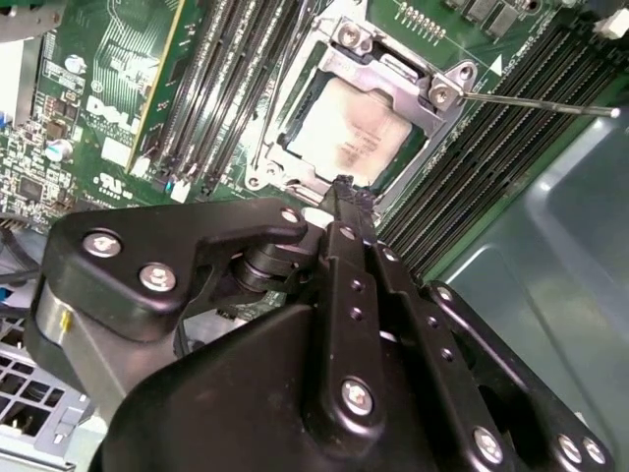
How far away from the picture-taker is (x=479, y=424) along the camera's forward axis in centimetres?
6.8

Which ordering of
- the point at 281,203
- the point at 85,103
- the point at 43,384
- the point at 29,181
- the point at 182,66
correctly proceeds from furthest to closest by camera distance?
the point at 43,384, the point at 29,181, the point at 85,103, the point at 182,66, the point at 281,203

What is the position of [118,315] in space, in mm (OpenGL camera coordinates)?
(-33, -14, -66)

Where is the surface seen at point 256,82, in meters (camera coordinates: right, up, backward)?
(-0.025, 0.066, -0.169)

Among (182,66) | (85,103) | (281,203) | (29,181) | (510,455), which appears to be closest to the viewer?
(510,455)

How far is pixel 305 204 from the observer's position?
0.675ft

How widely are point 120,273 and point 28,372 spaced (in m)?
0.222

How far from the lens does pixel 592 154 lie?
0.173m

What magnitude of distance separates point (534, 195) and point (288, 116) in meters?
0.125

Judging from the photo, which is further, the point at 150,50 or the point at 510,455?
the point at 150,50

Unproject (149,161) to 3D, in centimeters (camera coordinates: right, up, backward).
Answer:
(-7.5, 3.3, -17.8)

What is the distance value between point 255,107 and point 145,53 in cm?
5.1

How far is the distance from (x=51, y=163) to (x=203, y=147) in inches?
3.29

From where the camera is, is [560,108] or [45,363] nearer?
[45,363]

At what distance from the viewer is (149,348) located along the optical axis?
7.0 cm

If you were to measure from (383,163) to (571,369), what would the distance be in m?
0.110

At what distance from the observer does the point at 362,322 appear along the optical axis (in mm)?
81

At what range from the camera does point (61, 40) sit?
16.5 centimetres

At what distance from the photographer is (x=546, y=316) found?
0.507ft

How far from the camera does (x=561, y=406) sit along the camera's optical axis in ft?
0.296

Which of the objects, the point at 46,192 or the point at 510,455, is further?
the point at 46,192

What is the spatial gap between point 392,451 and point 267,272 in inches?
2.26

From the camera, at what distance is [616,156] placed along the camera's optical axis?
0.529 feet
